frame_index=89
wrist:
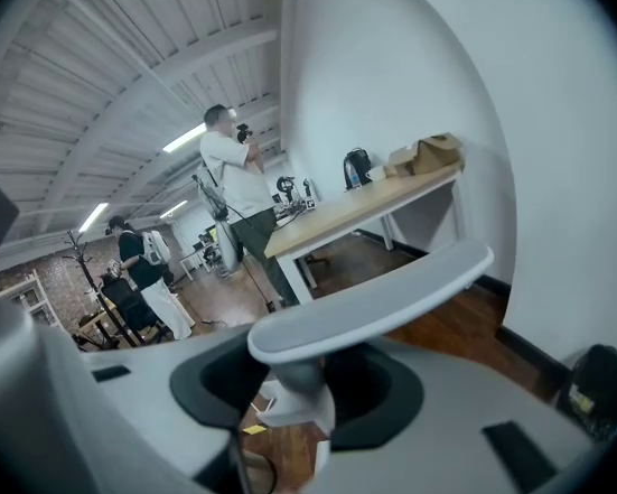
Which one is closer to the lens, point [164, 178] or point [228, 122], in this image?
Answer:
point [228, 122]
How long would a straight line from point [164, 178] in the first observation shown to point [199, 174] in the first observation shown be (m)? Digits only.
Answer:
3.97
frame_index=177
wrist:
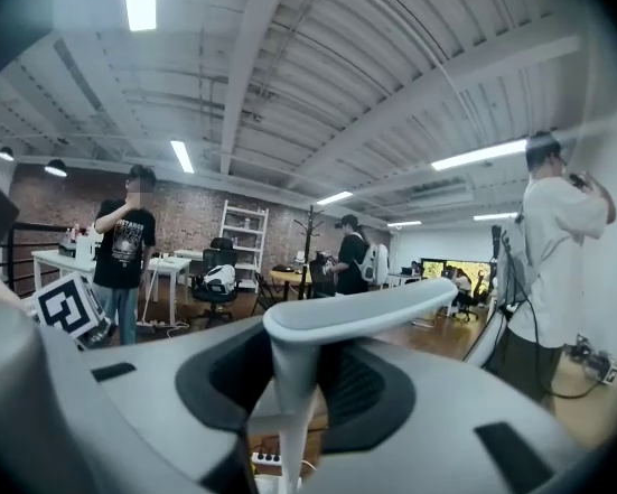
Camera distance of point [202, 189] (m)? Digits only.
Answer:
3.56
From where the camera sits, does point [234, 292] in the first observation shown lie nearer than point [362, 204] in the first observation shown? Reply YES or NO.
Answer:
NO
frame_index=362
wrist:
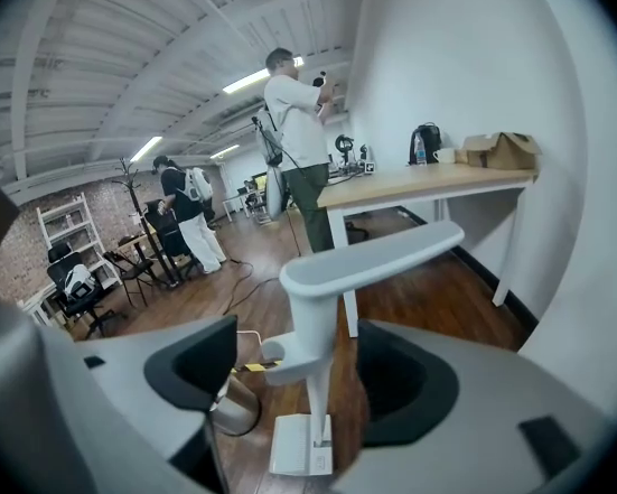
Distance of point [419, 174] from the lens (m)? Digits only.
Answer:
0.64
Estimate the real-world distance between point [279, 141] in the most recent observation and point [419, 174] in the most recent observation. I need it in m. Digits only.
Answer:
0.85
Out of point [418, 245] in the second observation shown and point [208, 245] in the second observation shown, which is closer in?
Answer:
point [208, 245] in the second observation shown
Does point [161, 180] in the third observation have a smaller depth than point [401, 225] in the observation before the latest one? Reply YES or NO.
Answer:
YES
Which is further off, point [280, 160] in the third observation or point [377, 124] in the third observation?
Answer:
point [377, 124] in the third observation
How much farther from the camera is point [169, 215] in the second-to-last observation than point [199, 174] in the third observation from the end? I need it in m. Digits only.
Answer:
2.21
